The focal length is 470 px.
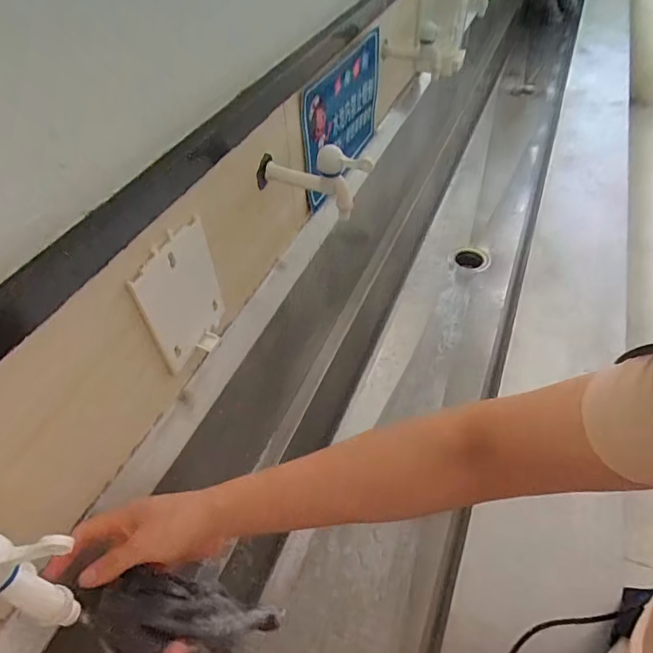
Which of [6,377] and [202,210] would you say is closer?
[6,377]

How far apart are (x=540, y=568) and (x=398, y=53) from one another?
919mm

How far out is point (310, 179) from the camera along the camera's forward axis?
60.4 centimetres

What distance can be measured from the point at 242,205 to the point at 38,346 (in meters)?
0.34

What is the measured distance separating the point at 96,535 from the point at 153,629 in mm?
90

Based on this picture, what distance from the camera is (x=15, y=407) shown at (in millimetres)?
514

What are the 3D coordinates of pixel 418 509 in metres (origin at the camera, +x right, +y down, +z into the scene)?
(0.076, 0.152, 0.391)

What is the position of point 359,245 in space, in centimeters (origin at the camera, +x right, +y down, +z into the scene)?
(9.5, -23.5, 137.4)

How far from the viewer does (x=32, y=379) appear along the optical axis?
51.3 cm

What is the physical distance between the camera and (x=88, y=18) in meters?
0.59

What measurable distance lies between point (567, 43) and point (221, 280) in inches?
93.65

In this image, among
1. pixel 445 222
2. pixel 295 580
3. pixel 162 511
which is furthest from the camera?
pixel 445 222

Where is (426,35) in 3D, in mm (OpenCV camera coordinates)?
(180, -526, 852)

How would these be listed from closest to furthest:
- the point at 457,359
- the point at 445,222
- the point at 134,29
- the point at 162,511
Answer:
the point at 162,511
the point at 134,29
the point at 457,359
the point at 445,222

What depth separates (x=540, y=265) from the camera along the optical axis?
3.346 feet

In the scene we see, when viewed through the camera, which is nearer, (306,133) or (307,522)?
(307,522)

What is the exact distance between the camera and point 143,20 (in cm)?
56.2

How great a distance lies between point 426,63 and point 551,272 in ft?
1.73

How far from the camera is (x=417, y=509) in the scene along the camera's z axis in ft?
1.28

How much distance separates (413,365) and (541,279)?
1.109 ft

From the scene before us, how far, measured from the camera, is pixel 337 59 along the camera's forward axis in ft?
2.37

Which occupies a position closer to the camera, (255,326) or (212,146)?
(212,146)

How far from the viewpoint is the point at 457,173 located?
1.65m
